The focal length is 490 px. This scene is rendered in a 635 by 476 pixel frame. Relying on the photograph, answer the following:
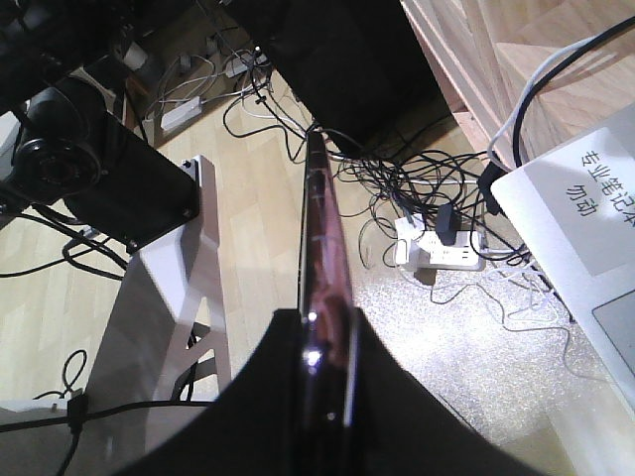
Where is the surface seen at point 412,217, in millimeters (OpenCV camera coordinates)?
(239, -16, 1264)

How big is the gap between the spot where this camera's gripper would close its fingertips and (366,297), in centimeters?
112.6

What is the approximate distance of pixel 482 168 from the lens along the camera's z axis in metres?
1.24

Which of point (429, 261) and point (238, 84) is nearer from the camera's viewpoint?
point (429, 261)

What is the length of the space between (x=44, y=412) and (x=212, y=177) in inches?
10.73

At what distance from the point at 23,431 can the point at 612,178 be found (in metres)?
0.50

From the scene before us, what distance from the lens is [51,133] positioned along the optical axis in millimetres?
345

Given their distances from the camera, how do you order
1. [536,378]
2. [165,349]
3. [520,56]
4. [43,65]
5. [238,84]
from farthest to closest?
[238,84], [536,378], [165,349], [520,56], [43,65]

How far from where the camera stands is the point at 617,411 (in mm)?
876

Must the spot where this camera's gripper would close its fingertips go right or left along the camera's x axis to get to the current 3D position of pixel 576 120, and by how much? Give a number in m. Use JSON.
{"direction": "right", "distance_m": 0.166}

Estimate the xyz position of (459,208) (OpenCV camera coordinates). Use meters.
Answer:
(0.344, -0.037, 1.205)

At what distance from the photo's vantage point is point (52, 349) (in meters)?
1.72

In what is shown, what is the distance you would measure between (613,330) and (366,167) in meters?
1.21

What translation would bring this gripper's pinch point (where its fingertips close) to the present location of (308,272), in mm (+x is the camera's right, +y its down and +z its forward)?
(-2, -20, -17)

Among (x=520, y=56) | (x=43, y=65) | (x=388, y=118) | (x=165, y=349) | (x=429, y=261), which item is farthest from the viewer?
(x=388, y=118)

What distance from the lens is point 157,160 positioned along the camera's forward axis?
0.46 m

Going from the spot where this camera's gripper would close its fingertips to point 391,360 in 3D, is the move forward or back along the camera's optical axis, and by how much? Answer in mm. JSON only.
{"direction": "back", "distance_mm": 27}

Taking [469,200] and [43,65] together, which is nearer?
[43,65]

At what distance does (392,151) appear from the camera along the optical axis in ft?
4.64

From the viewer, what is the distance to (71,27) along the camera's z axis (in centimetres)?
31.2

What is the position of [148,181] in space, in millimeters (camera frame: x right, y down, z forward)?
(-153, -38, 442)

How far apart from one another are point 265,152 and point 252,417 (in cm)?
166.6

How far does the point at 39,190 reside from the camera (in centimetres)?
36.2

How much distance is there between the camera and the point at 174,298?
0.45 meters

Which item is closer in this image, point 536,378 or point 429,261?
point 536,378

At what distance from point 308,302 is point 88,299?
1.86 metres

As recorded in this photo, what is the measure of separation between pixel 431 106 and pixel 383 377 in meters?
1.43
